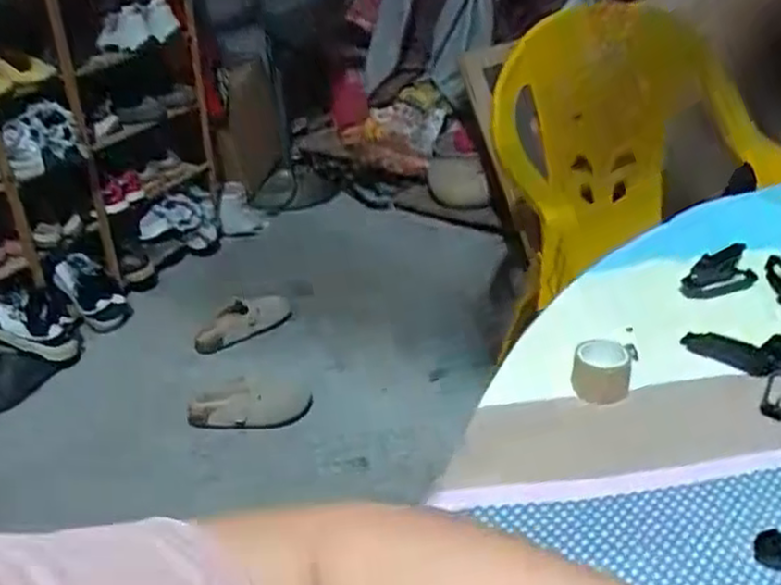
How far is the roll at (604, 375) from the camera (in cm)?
45.4
